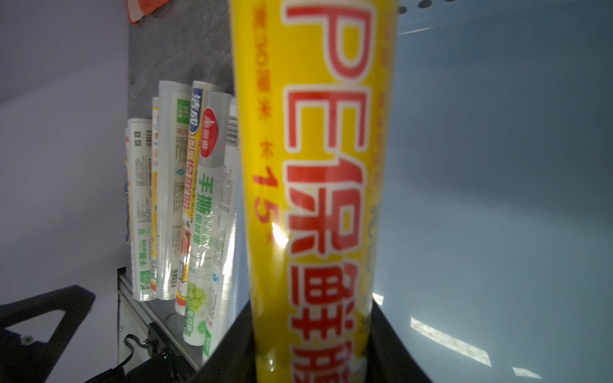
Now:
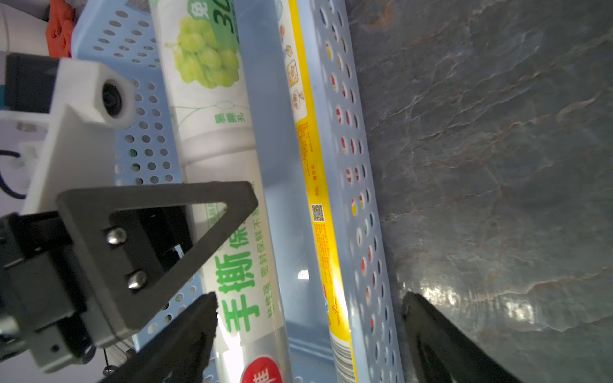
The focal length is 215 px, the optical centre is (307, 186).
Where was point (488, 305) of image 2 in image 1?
out of view
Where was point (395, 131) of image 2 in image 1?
out of view
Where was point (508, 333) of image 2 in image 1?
out of view
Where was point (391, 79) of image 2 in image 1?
out of view
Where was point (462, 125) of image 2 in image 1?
out of view
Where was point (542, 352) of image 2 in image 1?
out of view
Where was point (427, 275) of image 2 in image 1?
out of view
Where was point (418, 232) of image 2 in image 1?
out of view
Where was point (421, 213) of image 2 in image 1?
out of view
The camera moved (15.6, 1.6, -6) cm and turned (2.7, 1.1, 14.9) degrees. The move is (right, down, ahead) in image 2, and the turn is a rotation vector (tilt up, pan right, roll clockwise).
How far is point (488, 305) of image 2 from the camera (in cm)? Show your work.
Match in image 1: out of view, so can't triangulate
Depth by eye ≈ 12.7 cm
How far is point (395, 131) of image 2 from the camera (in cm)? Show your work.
Match in image 1: out of view, so can't triangulate
Depth by eye ≈ 14.0 cm
